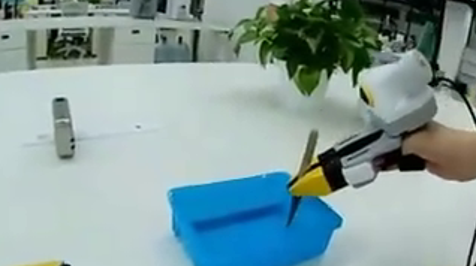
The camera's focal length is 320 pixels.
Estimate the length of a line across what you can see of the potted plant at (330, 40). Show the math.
Physical size ≈ 32.5 cm
Edge pixels: (259, 56), (377, 31)
Size in the image = √((377 - 259)² + (56 - 31)²) = 121 px
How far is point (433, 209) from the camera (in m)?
0.46
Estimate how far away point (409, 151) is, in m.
0.29
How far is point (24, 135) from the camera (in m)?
0.48
